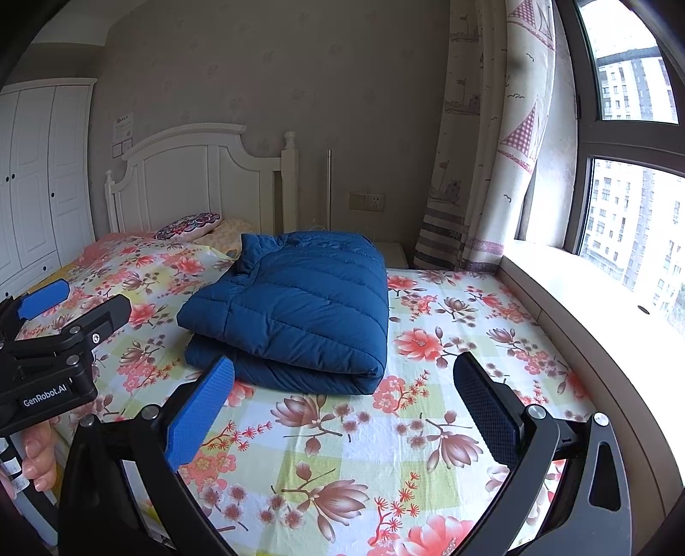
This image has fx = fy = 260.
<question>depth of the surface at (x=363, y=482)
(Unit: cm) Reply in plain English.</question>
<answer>Looks like 19.3 centimeters.</answer>
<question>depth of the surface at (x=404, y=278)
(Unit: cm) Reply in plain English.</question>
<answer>Looks like 58.2 centimeters.</answer>
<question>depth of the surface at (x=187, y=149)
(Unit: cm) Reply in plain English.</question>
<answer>Looks like 117.1 centimeters.</answer>
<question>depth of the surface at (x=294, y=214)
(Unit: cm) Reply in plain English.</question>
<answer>Looks like 127.3 centimeters.</answer>
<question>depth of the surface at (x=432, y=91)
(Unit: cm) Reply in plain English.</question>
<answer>Looks like 96.1 centimeters.</answer>
